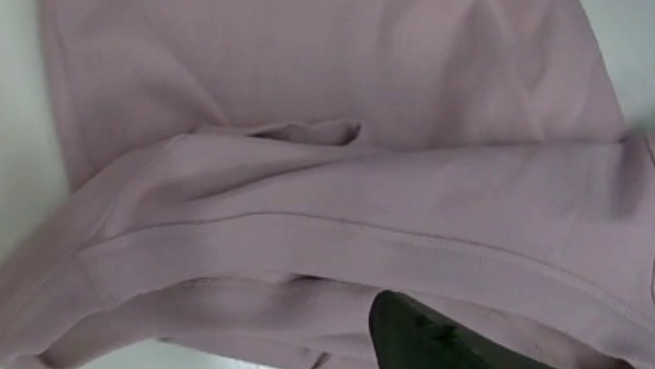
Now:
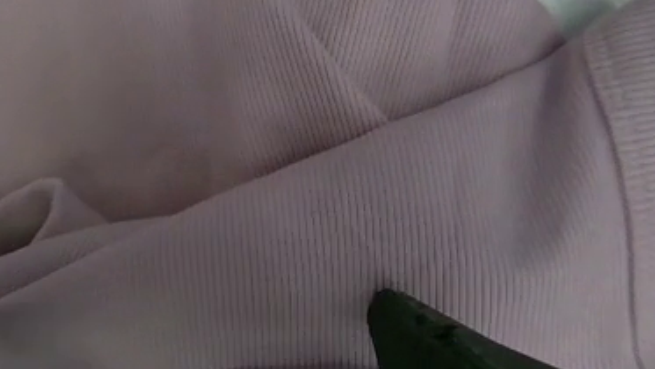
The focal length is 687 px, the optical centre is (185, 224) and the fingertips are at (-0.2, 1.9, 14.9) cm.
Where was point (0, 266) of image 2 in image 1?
[321, 149]
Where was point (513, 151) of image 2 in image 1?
[611, 173]
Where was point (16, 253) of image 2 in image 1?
[330, 147]
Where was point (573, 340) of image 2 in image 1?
[625, 267]
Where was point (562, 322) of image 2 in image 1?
[624, 256]
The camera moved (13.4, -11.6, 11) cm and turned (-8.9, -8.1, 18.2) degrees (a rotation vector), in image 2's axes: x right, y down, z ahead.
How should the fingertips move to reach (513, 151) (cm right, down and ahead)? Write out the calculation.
In image 1: (611, 173)
Lens distortion: small
Corrected for the turn = (611, 173) rotated by (8.9, 8.1, -18.2) degrees = (718, -116)
Parallax in y = -116 − 151 = -267 px
Pixels from centre = -116 − 224 = -340 px
Depth = (focal length × move down − pixels from centre × move ahead) ÷ parallax = (687 × (-11.6) − (-340) × 11) ÷ (-267) = (-7969.2 − (-3740)) ÷ (-267) = -4229.2 ÷ (-267) = 15.8 cm
Right of the camera = (x − centre x) × depth ÷ focal length = (513 − 185) × 15.8 ÷ 687 = 7.5 cm
Down from the camera = (y − centre y) × depth ÷ focal length = (151 − 224) × 15.8 ÷ 687 = -1.7 cm
From the fingertips = (right, down, depth) − fingertips = (7.5, -1.7, 15.8) − (-0.2, 1.9, 14.9) = (7.7, -3.6, 0.9) cm
If I closed now, would that point be between the fingertips? no
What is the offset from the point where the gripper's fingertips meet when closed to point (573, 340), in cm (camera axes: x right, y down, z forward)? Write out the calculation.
In image 1: (625, 267)
Lens distortion: small
Corrected for the turn = (625, 267) rotated by (8.9, 8.1, -18.2) degrees = (758, -15)
Parallax in y = -15 − 340 = -355 px
Pixels from centre = -15 − 224 = -239 px
Depth = (focal length × move down − pixels from centre × move ahead) ÷ parallax = (687 × (-11.6) − (-239) × 11) ÷ (-355) = (-7969.2 − (-2629)) ÷ (-355) = -5340.2 ÷ (-355) = 15.0 cm
Right of the camera = (x − centre x) × depth ÷ focal length = (573 − 185) × 15.0 ÷ 687 = 8.5 cm
Down from the camera = (y − centre y) × depth ÷ focal length = (340 − 224) × 15.0 ÷ 687 = 2.5 cm
From the fingertips = (right, down, depth) − fingertips = (8.5, 2.5, 15.0) − (-0.2, 1.9, 14.9) = (8.7, 0.6, 0.1) cm
If I closed now, would that point be between the fingertips? no
